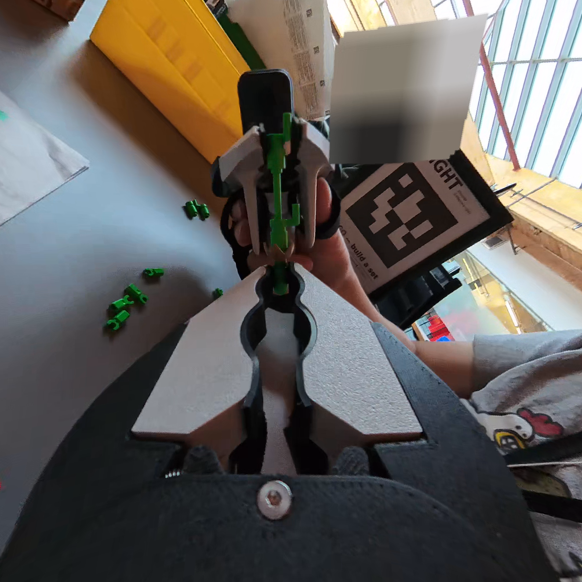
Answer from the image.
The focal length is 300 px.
Point [238, 231] vs point [3, 572]: how much deeper into the scene is the first? (in centimeters) Number only.
15
Which has the lower depth value, point [101, 99] or point [437, 291]?
point [101, 99]
Estimate the distance from the camera to point [437, 280]. (in centimeters) Number only.
135
